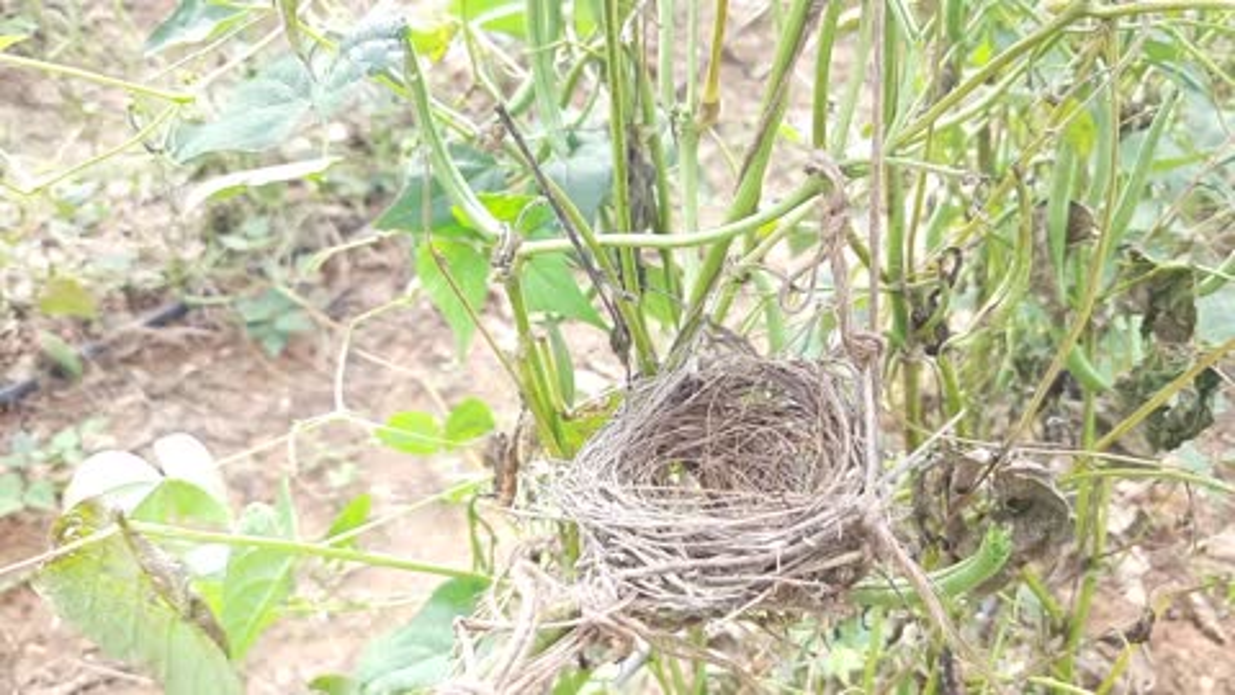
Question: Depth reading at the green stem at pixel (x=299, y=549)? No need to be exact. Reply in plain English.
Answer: The green stem at pixel (x=299, y=549) is at a depth of 509 mm.

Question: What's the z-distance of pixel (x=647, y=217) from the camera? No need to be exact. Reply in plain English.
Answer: Pixel (x=647, y=217) lies at roughly 541 mm from the camera.

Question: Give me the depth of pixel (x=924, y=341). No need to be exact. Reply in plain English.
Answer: Measured from the camera, pixel (x=924, y=341) is 569 mm away.

